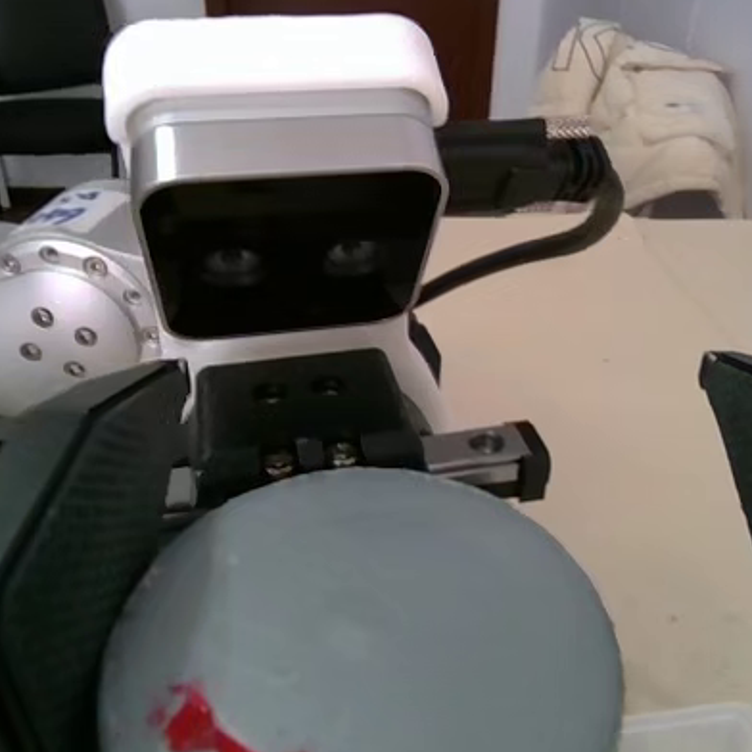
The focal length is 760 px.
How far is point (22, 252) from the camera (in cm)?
20.5
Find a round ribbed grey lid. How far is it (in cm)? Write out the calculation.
Location: (378, 624)
Edges: (116, 631), (612, 631)
Apparent size = 612 - 116 = 496 px
Actual size ≈ 5.0 cm
Depth = focal length · actual size / apparent size = 760 · 5.0 / 496 = 7.7 cm
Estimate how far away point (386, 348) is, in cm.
14.1
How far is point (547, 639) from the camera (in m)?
0.073
